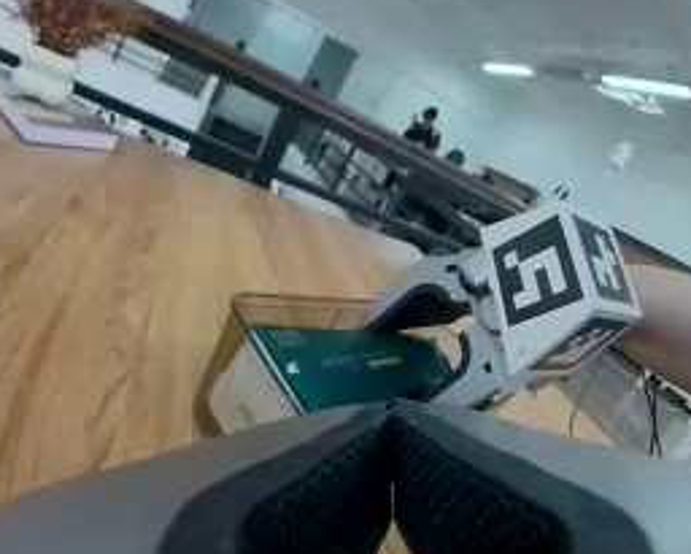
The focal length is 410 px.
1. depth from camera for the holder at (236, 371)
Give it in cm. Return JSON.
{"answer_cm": 26.8}
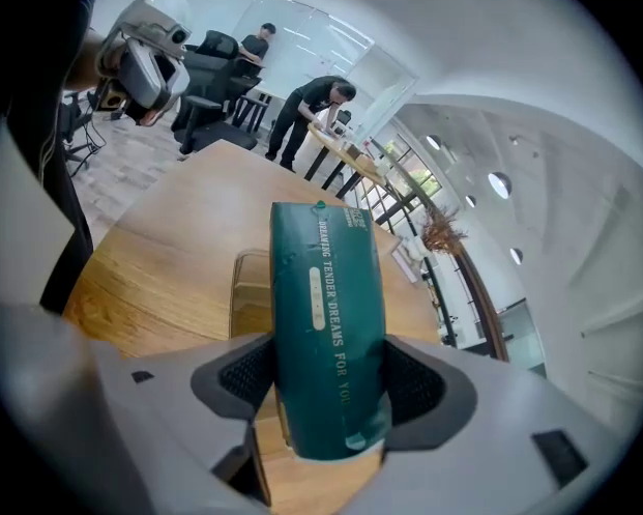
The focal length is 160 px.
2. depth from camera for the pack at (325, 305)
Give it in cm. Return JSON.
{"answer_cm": 8.6}
